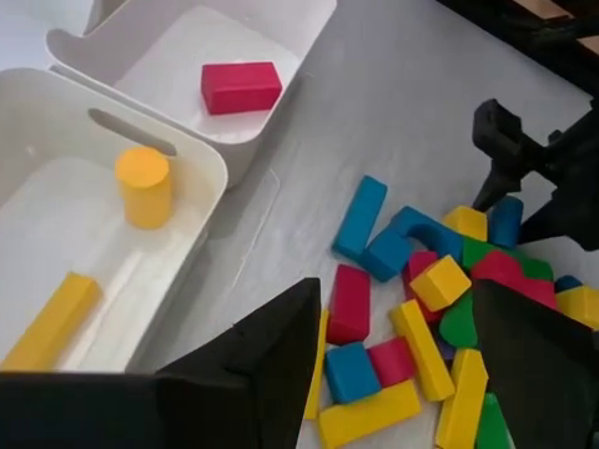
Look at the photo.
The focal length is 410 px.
Imagine showing someone this image flipped left-to-right; which object would they see farther right, the blue block at (353, 384) or the long yellow block at (459, 419)?
A. the long yellow block B. the blue block
B.
If the blue block at (353, 384) and the red block at (240, 86) swapped places, on which side of the red block at (240, 86) would the blue block at (353, 384) then be in the image, right or left?
A. right B. left
B.
From the camera's view, which side of the red block at (240, 86) should I push, left or right, to slide it toward the long yellow block at (459, 419)?
A. right B. left
B.
